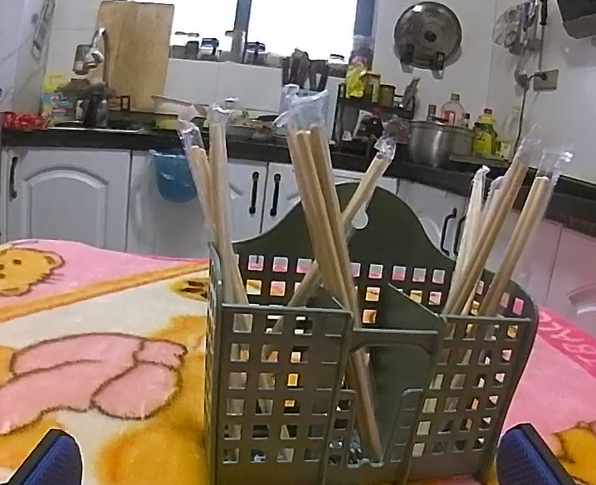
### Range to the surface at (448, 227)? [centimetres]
Estimated at 121.6 centimetres.

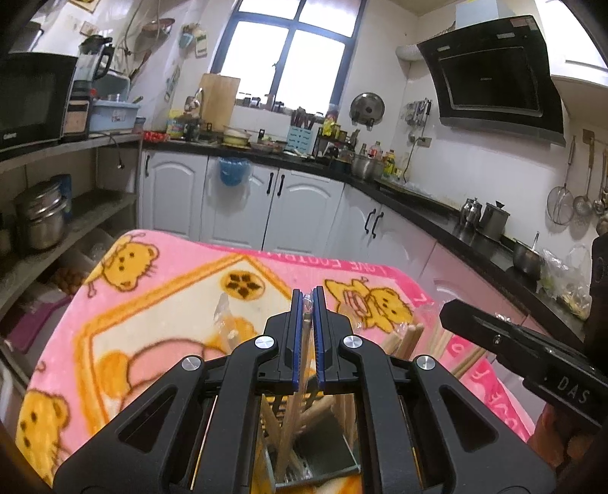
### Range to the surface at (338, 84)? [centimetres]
Estimated at 167.1 centimetres.

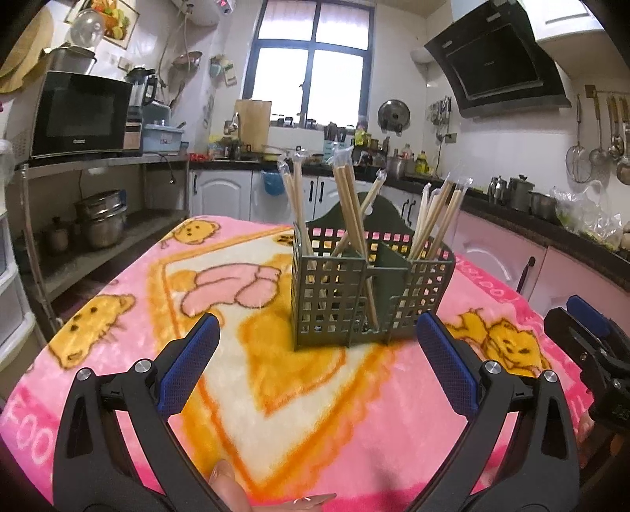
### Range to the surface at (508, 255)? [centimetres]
Estimated at 49.4 centimetres.

